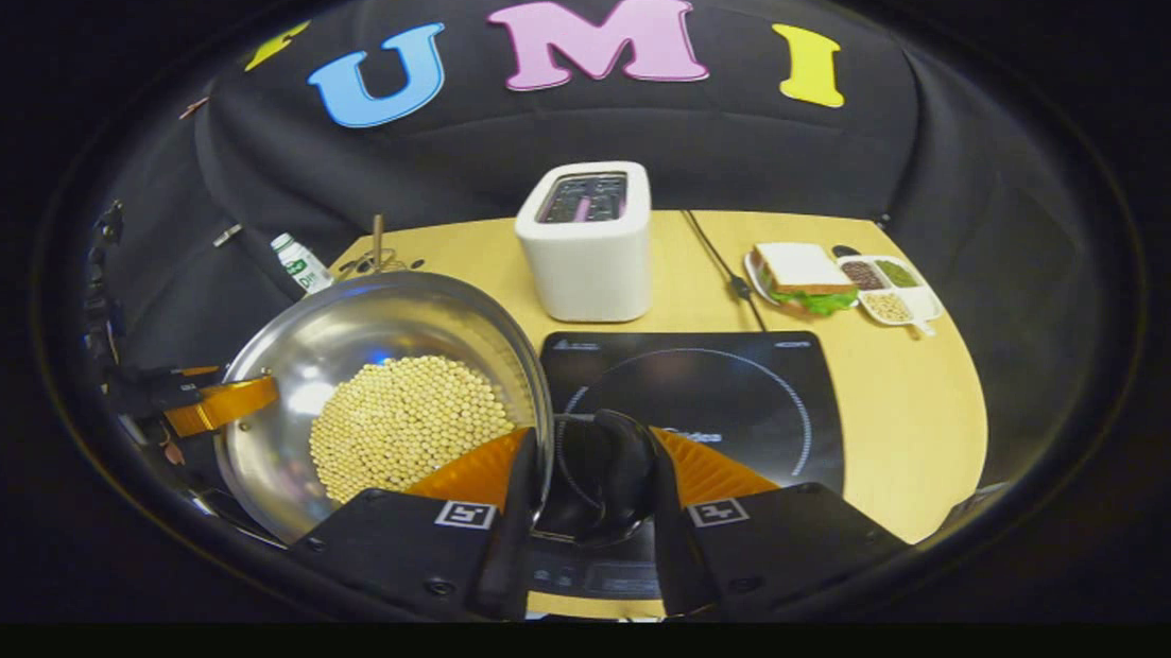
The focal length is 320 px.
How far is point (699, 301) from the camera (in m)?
0.363
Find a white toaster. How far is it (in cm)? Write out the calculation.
Location: (585, 239)
Edges: (519, 241), (650, 241)
Size in the image = 650 − 519 = 131 px
True size ≈ 11.3 cm
Depth = focal length × true size ÷ size in the image = 320 × 11.3 ÷ 131 = 27.6 cm
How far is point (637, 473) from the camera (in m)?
0.104
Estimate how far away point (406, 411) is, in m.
0.188
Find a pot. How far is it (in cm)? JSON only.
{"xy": [362, 325], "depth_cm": 21.0}
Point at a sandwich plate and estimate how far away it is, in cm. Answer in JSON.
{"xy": [803, 274], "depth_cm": 30.2}
